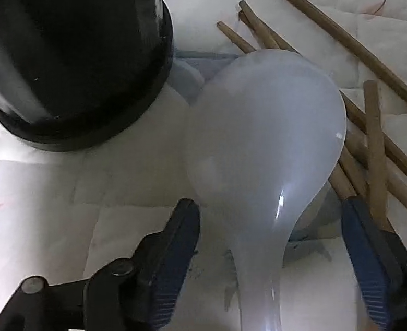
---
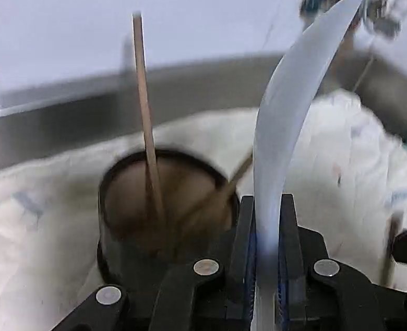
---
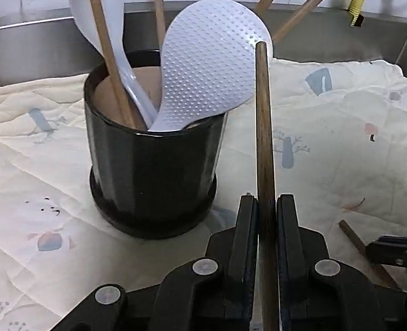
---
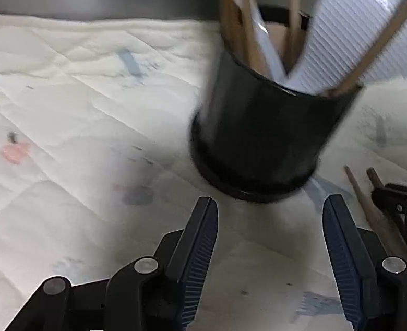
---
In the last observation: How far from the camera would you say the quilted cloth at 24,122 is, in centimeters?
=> 25.2cm
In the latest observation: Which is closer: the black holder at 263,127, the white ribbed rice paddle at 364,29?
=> The white ribbed rice paddle
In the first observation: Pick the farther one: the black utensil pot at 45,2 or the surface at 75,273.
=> The surface at 75,273
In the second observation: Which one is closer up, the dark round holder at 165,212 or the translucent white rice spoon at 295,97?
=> The translucent white rice spoon
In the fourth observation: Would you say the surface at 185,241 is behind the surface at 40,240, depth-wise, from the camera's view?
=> No
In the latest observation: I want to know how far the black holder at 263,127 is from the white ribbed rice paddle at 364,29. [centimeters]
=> 8.3cm
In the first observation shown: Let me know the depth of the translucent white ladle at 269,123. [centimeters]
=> 11.7cm
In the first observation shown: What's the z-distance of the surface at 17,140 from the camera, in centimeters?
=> 15.3cm
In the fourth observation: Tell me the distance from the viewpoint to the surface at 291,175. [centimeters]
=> 23.1cm
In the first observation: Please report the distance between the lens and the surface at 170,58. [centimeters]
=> 16.3cm
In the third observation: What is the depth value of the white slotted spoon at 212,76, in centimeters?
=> 18.4cm
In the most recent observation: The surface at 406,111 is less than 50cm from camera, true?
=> Yes
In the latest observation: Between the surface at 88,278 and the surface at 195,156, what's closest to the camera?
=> The surface at 88,278
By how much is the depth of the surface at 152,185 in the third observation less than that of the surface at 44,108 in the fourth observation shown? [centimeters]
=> 4.8cm
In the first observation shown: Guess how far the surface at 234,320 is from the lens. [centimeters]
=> 12.8cm
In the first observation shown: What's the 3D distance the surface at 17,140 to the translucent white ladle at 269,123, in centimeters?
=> 13.2cm
